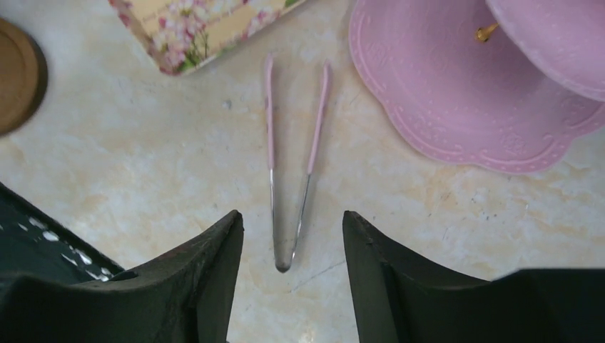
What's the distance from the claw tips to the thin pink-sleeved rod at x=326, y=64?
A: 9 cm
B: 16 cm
B
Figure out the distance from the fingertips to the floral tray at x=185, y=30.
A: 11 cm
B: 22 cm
B
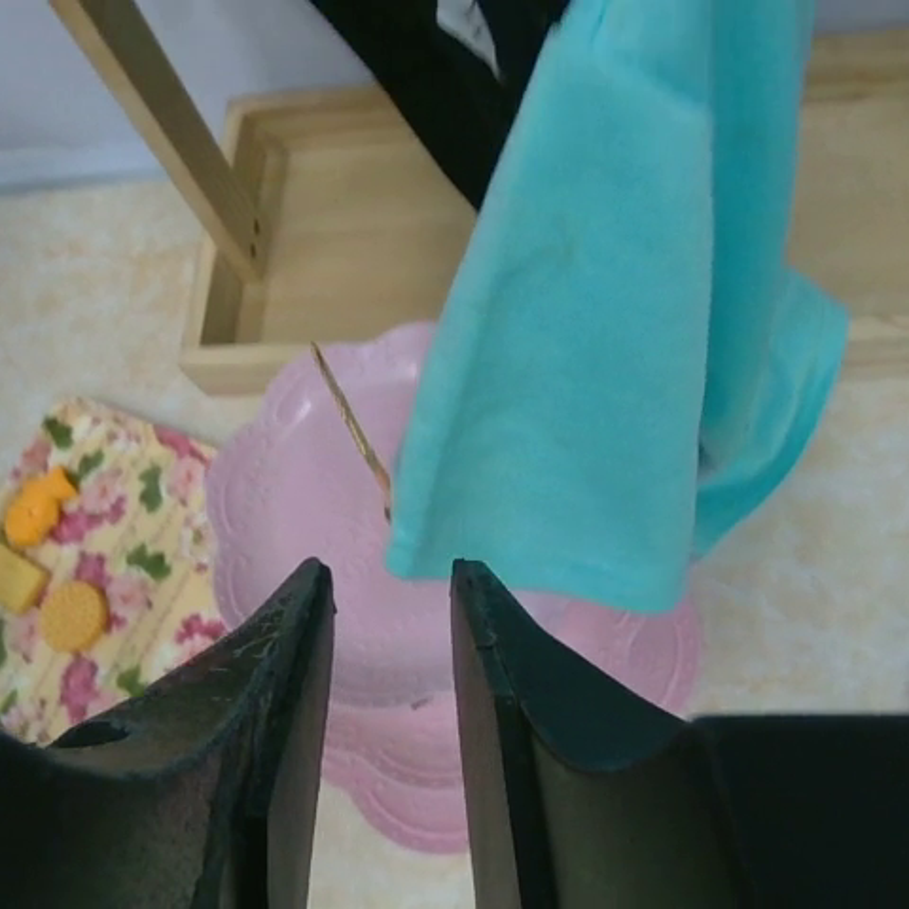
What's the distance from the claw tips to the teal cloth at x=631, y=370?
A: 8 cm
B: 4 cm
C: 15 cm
A
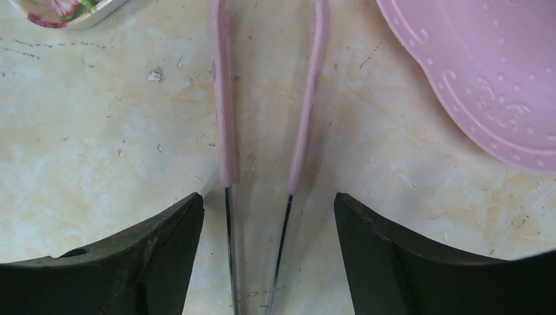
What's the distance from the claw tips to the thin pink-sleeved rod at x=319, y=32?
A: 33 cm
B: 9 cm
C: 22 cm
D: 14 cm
B
